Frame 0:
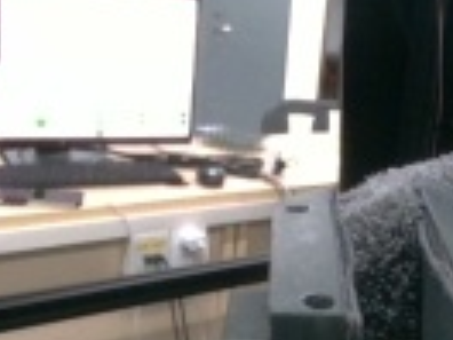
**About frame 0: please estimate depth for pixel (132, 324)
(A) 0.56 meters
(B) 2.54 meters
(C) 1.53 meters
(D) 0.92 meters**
C

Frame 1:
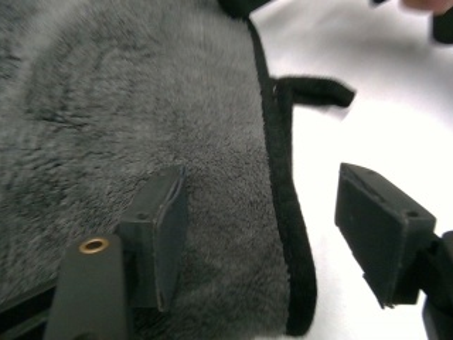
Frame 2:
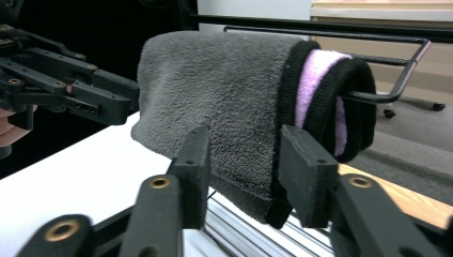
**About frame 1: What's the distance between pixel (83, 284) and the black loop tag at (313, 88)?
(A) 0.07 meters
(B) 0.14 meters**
B

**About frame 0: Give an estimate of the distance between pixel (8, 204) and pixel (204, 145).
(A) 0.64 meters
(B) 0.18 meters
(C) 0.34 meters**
A

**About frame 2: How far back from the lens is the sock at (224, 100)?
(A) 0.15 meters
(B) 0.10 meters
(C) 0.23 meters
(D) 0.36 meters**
A

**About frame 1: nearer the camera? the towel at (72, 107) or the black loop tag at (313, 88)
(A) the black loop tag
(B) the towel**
B

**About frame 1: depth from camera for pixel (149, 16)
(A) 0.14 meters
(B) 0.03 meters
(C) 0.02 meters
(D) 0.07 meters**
A

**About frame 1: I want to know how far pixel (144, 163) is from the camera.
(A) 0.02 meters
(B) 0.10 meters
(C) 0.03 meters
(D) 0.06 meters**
B

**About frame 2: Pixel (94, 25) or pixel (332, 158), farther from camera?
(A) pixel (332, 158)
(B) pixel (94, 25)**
B

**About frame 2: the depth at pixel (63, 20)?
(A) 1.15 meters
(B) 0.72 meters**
A

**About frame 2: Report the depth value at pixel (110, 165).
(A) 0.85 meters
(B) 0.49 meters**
B

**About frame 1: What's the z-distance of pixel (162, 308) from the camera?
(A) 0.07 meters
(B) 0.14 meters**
A

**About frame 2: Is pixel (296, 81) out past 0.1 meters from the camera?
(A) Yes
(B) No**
A

